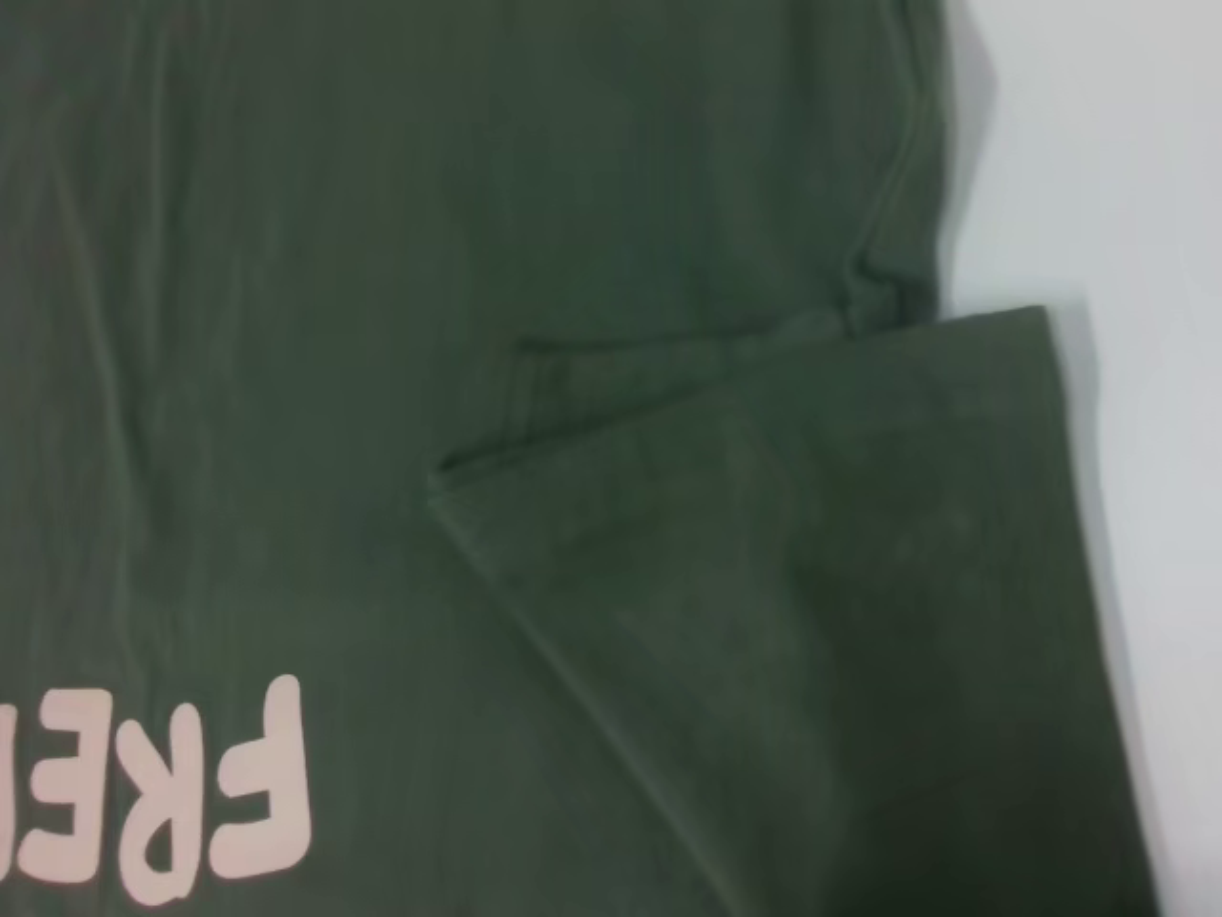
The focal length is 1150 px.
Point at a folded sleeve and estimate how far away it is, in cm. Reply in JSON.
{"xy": [802, 572], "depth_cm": 21.7}
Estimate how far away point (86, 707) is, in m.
0.33
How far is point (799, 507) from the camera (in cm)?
22.0
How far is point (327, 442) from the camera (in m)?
0.30
